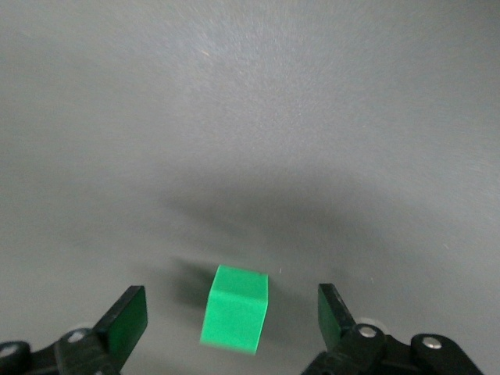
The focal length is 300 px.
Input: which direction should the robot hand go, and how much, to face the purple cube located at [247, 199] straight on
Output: I can't spot any purple cube.
Input: Measure how far the green cube located at [234, 309] sits above or below the gripper's centerline in the wrist view.
Output: Approximately 0.5 centimeters down.
